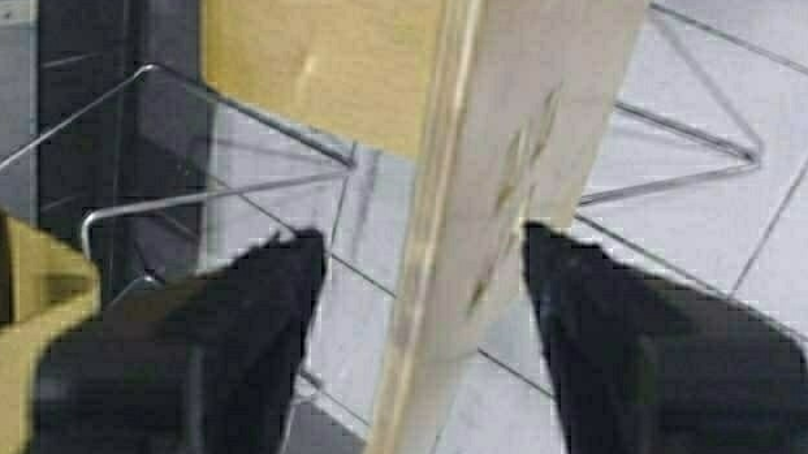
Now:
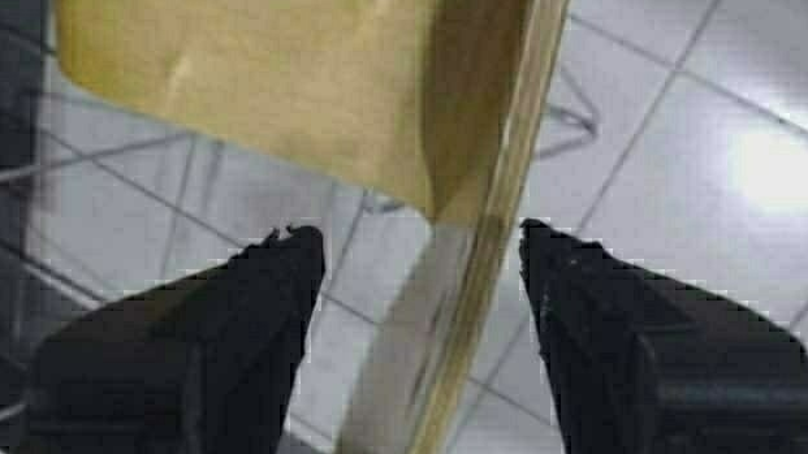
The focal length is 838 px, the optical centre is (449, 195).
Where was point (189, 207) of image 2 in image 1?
[337, 249]
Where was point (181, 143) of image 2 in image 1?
[333, 185]
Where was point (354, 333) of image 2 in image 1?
[500, 386]
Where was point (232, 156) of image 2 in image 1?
[380, 197]
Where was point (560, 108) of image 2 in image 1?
[718, 139]
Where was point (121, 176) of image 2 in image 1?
[279, 219]
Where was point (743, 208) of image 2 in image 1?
out of view
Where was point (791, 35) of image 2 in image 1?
out of view
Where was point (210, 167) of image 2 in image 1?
[360, 208]
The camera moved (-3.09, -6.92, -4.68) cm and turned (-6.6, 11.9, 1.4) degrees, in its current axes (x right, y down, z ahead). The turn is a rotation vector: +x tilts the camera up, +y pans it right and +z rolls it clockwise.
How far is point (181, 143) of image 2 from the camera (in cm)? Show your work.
In image 1: (333, 185)
Lens distortion: small
With the camera's turn undone = (333, 185) rotated by (6.6, -11.9, -1.4) degrees = (144, 90)
Disparity in y = 90 - 143 = -53 px
Pixels from centre = 90 - 195 = -105 px
Depth = (focal length × move down - pixels from centre × move ahead) / disparity = (838 × (-6.92) - (-105) × (-4.68)) / (-53) = (-5798.96 - 491.4) / (-53) = -6290.36 / (-53) = 118.7 cm
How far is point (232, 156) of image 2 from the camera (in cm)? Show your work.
In image 1: (380, 197)
Lens distortion: small
With the camera's turn undone = (380, 197) rotated by (6.6, -11.9, -1.4) degrees = (197, 102)
Disparity in y = 102 - 156 = -54 px
Pixels from centre = 102 - 195 = -93 px
Depth = (focal length × move down - pixels from centre × move ahead) / disparity = (838 × (-6.92) - (-93) × (-4.68)) / (-54) = (-5798.96 - 435.24) / (-54) = -6234.2 / (-54) = 115.4 cm
